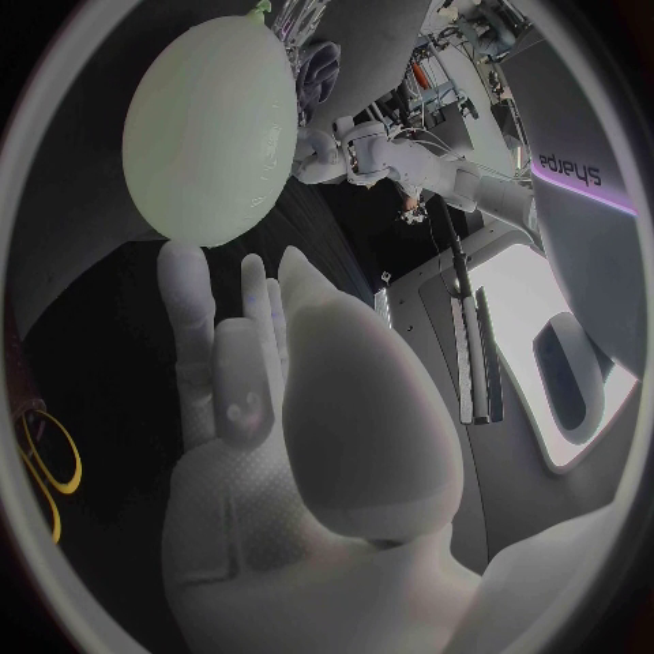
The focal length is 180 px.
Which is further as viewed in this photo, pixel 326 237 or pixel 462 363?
pixel 326 237

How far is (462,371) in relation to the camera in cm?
46.3

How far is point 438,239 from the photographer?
2316 millimetres

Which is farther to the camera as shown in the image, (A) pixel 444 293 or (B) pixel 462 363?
(A) pixel 444 293

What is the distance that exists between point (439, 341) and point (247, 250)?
1797 millimetres

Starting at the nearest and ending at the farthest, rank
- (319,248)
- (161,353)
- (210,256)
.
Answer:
1. (161,353)
2. (210,256)
3. (319,248)

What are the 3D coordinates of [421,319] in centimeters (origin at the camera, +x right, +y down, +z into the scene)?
(116.1, -4.4, 197.7)

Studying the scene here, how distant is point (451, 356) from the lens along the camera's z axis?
1.439 metres

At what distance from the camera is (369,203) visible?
2440 millimetres

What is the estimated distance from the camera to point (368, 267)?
9.473 feet

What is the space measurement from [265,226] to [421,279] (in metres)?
2.195

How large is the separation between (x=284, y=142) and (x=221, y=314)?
0.668m

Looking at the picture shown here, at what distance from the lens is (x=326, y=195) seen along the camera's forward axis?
8.344ft

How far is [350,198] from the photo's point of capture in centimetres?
247.8

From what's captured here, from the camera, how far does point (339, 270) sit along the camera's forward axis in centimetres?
199.7

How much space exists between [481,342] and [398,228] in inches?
95.64

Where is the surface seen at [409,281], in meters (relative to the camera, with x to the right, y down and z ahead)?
(1.306, -0.517, 2.566)

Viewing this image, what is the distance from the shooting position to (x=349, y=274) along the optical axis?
2245 millimetres

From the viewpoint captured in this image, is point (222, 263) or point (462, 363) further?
point (222, 263)

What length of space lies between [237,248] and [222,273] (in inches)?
6.72

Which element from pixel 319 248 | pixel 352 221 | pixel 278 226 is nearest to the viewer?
pixel 278 226

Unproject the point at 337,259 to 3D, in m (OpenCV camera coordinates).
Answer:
(0.167, -0.592, 2.053)

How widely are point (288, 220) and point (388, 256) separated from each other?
188.8cm
